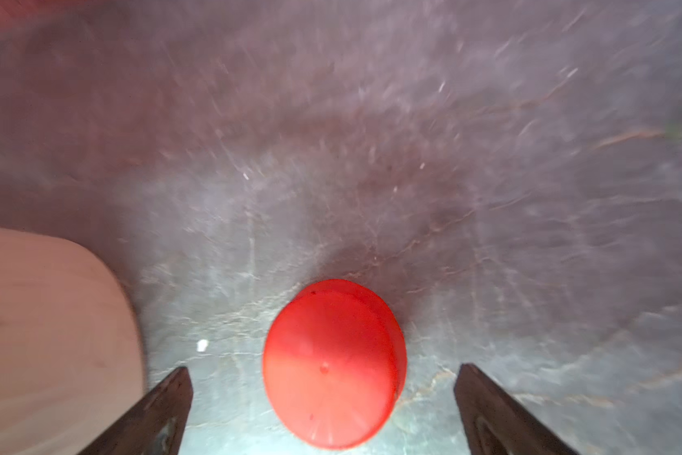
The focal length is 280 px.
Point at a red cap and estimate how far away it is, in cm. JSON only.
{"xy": [332, 366], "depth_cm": 12.3}
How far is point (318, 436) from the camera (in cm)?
12.2
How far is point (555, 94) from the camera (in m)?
0.14
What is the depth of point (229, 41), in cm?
20.4
